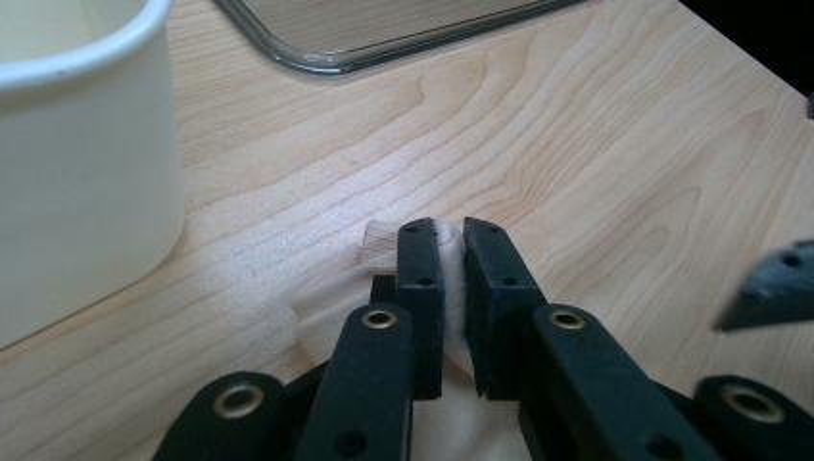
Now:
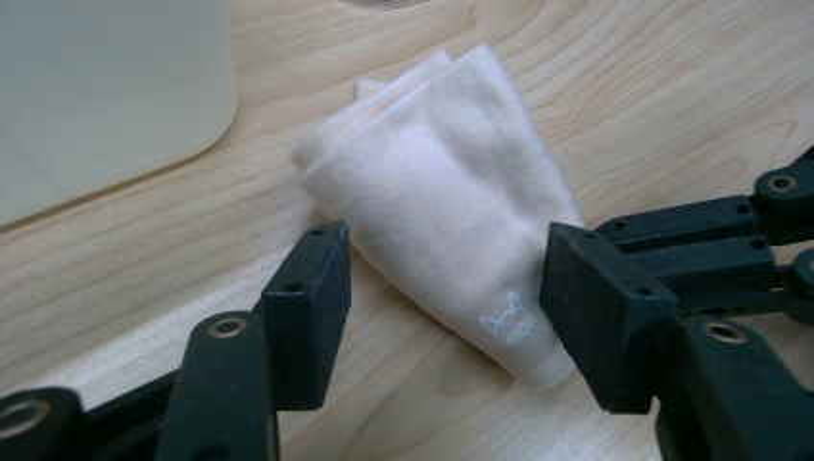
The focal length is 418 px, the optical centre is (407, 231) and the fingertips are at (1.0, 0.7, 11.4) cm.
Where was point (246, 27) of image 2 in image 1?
[186, 111]
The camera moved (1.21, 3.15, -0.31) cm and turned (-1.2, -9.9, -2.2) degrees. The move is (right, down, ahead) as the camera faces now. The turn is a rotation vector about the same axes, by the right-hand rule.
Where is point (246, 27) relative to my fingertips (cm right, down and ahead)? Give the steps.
Match in image 1: (186, 111)
Lens distortion: small
Corrected for the turn = (186, 111) rotated by (1.2, 9.9, 2.2) degrees = (275, 104)
Shift in y = 104 - 27 = 77 px
Pixels from centre = 104 - 231 = -127 px
Depth = (focal length * move down - pixels from centre * move ahead) / shift = (418 * 3.15 - (-127) * (-0.31)) / 77 = (1316.7 - 39.37) / 77 = 1277.33 / 77 = 16.6 cm
Right of the camera = (x - centre x) * depth / focal length = (246 - 407) * 16.6 / 418 = -6.4 cm
Down from the camera = (y - centre y) * depth / focal length = (27 - 231) * 16.6 / 418 = -8.1 cm
From the fingertips = (right, down, depth) - fingertips = (-6.4, -8.1, 16.6) - (1.0, 0.7, 11.4) = (-7.4, -8.8, 5.2) cm
Is that point where the fingertips would close? no
